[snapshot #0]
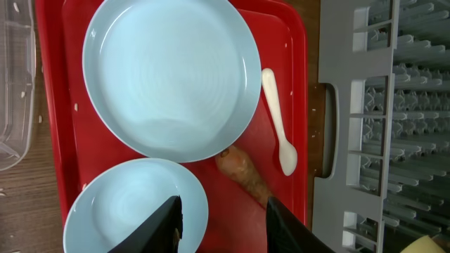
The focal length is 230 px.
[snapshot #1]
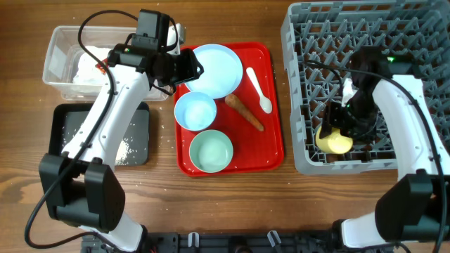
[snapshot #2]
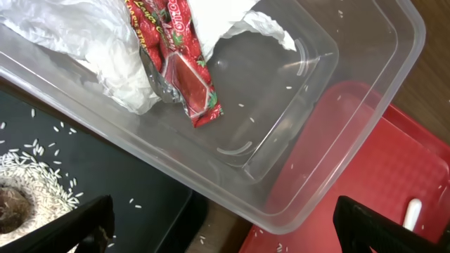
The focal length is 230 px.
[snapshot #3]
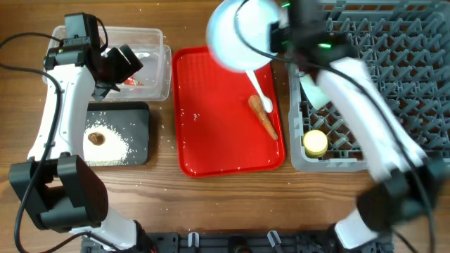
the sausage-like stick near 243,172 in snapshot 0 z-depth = 25.9cm.
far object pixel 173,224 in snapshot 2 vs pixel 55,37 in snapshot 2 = Pixel 173,224 in snapshot 2.
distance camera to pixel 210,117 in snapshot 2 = 22.0cm.
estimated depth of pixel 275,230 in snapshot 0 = 7.8cm.
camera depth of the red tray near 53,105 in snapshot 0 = 19.0cm.
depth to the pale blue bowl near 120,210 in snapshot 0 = 23.1cm.
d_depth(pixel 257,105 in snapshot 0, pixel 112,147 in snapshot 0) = 8.0cm.
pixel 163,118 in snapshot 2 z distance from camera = 22.0cm.
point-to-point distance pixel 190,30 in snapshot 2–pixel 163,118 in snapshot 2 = 8.5cm.
